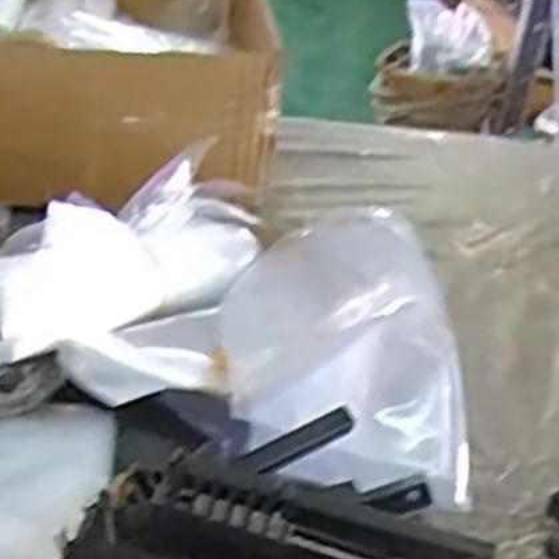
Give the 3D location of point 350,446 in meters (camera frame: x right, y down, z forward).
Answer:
(0.048, 0.115, 0.729)

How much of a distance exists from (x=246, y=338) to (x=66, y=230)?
19.4 centimetres

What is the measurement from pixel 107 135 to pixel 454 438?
450 millimetres

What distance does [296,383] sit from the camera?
29.55 inches

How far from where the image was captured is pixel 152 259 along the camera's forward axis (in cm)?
80.8

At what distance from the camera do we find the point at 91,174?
100.8cm

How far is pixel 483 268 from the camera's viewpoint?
1.061 metres

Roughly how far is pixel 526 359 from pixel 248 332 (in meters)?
0.255

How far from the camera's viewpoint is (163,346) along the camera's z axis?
0.801 meters

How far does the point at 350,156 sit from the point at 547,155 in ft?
0.829

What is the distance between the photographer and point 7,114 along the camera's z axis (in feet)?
3.137

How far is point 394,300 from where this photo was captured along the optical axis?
87.8cm

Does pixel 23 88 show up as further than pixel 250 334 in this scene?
Yes

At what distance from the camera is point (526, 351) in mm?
945

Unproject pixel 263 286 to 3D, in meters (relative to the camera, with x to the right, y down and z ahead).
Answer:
(-0.015, 0.005, 0.894)

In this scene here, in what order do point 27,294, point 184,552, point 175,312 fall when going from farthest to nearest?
point 175,312, point 27,294, point 184,552

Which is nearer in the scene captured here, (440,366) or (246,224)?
(440,366)

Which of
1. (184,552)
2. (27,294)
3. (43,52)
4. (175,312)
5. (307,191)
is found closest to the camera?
(184,552)

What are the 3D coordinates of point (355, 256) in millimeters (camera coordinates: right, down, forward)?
(66, -21, 912)

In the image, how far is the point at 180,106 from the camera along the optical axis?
0.997 m

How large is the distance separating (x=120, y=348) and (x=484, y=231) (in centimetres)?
49.8

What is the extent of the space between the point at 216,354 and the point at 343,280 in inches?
6.19
